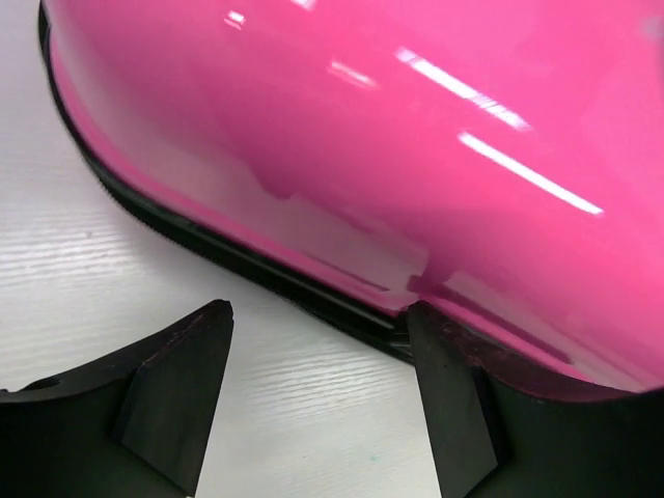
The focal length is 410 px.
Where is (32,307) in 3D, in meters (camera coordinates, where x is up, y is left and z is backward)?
(-0.031, 0.176, -0.234)

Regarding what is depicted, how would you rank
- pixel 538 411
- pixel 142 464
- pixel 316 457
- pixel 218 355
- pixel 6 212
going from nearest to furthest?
pixel 538 411, pixel 142 464, pixel 218 355, pixel 6 212, pixel 316 457

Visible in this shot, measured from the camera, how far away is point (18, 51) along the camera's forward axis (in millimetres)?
241

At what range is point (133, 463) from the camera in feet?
0.245

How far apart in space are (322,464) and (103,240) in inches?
8.71

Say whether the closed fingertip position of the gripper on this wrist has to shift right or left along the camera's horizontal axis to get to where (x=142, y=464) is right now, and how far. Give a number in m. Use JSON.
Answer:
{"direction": "left", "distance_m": 0.032}

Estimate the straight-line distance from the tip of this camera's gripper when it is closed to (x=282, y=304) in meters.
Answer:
0.158

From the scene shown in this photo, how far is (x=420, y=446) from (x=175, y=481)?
0.971 ft

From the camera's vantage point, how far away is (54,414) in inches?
2.09

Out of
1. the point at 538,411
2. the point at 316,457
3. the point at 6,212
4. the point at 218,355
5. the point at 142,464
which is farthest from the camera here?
the point at 316,457

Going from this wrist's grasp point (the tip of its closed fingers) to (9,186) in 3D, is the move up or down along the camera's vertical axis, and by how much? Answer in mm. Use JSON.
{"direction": "up", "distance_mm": 56}

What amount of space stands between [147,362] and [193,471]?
0.040m

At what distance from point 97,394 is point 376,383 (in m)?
0.289

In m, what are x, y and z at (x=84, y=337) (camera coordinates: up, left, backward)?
(-0.050, 0.152, -0.244)

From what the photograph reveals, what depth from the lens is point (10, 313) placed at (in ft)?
0.753

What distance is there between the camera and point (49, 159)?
0.243m

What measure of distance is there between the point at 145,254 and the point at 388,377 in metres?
0.209

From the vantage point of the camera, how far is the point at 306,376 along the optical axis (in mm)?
305

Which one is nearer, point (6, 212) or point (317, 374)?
point (6, 212)

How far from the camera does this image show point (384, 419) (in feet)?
1.087

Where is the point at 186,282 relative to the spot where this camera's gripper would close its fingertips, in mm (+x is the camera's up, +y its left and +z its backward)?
(-3, 94, -123)

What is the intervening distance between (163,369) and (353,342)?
0.816 ft

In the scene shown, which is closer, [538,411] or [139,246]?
[538,411]

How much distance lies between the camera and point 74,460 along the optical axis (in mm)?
60

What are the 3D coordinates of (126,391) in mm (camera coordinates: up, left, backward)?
(-24, 37, -72)

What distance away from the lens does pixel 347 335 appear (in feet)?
1.060
